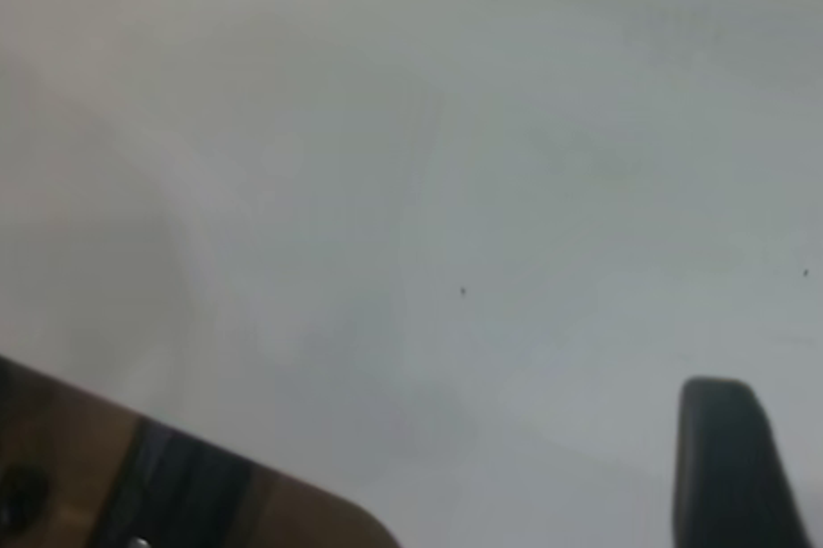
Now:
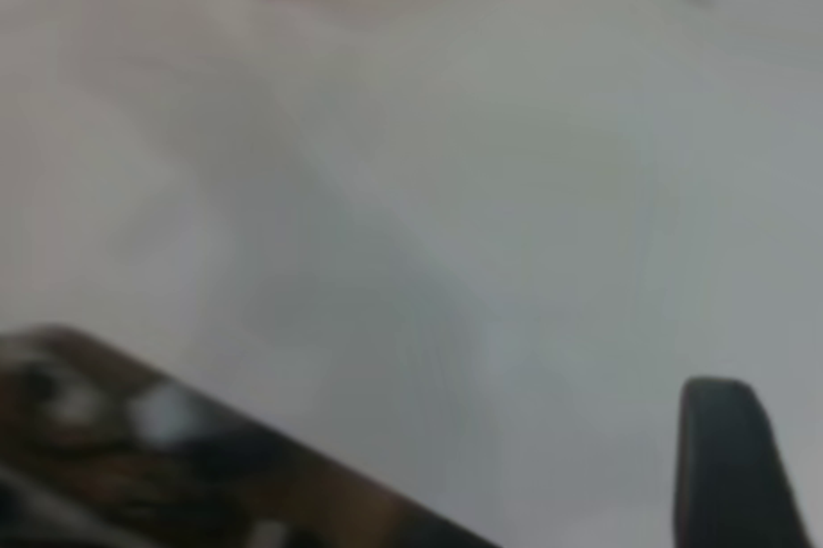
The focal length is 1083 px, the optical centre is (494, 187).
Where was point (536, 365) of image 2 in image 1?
[277, 276]
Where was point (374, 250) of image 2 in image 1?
[95, 164]
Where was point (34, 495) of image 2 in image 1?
out of view
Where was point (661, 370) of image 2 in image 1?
[405, 273]
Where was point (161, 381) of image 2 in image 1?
out of view
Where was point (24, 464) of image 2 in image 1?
out of view
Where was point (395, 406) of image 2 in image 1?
[124, 328]
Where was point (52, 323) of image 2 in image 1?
out of view
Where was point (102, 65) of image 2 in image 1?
out of view
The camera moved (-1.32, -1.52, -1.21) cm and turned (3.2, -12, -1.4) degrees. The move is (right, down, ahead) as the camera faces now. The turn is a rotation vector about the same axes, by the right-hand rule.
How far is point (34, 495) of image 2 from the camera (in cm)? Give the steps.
Match in image 1: out of view, so can't triangulate
Depth ≈ 51.7 cm
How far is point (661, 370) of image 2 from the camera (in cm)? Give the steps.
Match in image 1: (405, 273)
Lens distortion: small
Corrected for the turn = (405, 273) rotated by (-3.2, 12, 1.4) degrees = (630, 336)
Disparity in y = 336 - 370 = -34 px
Pixels from centre = 336 - 187 = 149 px
Depth = (focal length * move down - pixels from centre * move ahead) / disparity = (1083 * (-1.52) - 149 * (-1.21)) / (-34) = (-1646.16 - (-180.29)) / (-34) = -1465.87 / (-34) = 43.1 cm
